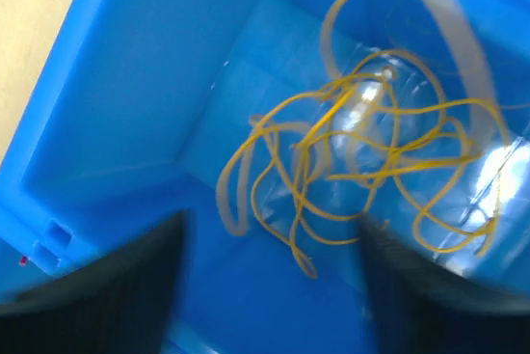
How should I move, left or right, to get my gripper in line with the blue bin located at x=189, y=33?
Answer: left
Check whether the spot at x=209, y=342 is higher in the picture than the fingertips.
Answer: no
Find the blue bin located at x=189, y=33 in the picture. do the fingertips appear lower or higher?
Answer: lower
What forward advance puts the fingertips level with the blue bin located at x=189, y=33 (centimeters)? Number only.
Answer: 8
